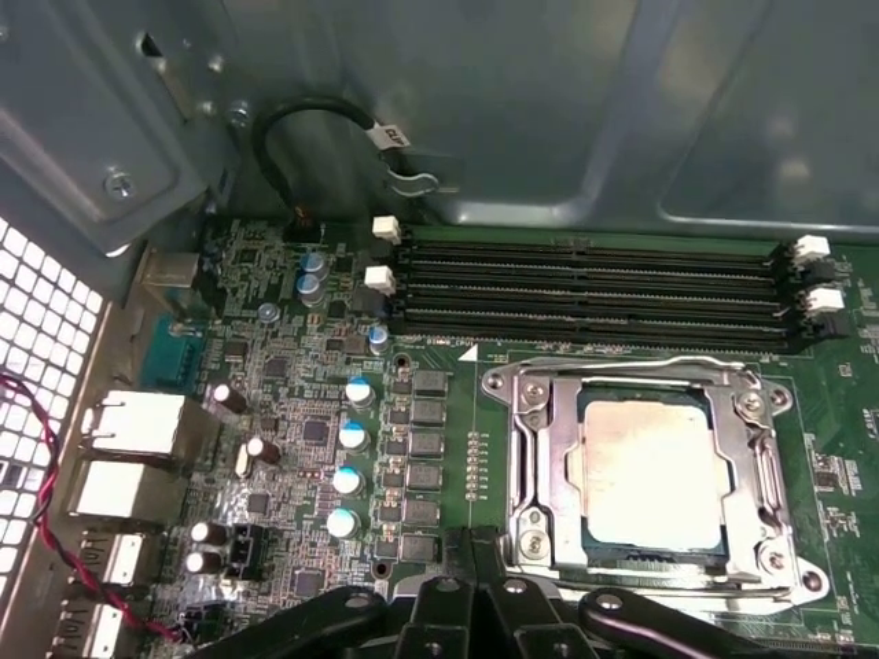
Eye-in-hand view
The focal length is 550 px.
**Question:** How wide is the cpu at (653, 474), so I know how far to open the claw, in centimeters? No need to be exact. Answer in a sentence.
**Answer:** The true width of the cpu at (653, 474) is 5 cm.

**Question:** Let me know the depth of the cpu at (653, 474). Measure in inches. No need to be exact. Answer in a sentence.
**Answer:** In this image, the depth of the cpu at (653, 474) is roughly 6 in.

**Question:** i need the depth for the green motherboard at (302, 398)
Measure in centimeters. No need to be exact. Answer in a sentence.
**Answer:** The estimated depth of the green motherboard at (302, 398) from the camera is 18 cm.

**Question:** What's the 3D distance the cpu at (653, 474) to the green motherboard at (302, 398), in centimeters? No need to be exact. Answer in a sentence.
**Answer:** As the crow flies, the cpu at (653, 474) to the green motherboard at (302, 398) is 11 cm.

